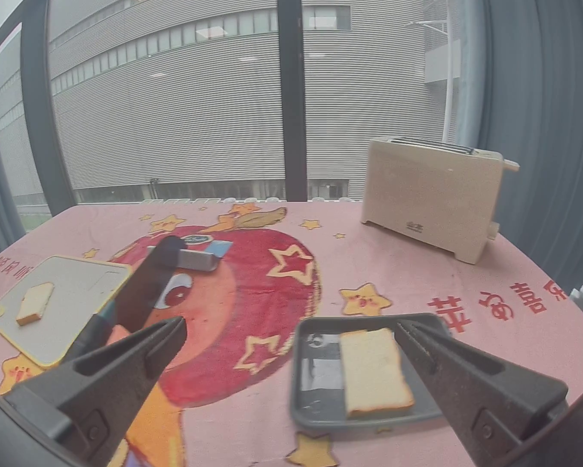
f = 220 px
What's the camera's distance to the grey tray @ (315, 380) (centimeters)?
about 17.5 centimeters

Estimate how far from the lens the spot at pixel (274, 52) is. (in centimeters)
about 59.8 centimeters

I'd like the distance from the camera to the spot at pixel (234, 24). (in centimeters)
about 55.6 centimeters

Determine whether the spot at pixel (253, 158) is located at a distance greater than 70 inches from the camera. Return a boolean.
false

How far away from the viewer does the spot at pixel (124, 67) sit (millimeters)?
about 649 millimeters

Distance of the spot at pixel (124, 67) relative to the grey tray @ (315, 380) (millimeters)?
about 1184 millimeters

